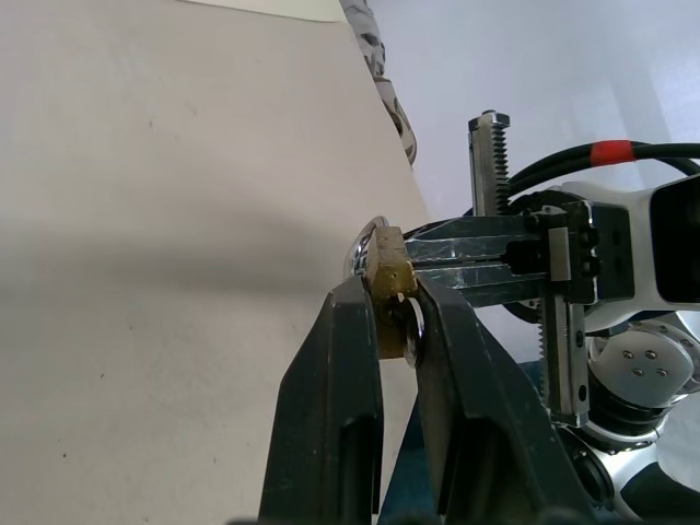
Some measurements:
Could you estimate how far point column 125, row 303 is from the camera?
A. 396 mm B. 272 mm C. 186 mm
C.
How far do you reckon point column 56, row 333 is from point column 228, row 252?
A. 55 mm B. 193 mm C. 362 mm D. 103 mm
D.
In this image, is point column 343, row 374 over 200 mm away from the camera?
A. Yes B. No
B.
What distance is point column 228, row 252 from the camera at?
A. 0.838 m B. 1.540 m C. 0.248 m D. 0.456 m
C.
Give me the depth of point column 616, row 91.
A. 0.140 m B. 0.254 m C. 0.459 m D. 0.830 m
D.
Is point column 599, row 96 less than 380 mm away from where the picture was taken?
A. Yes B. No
B.
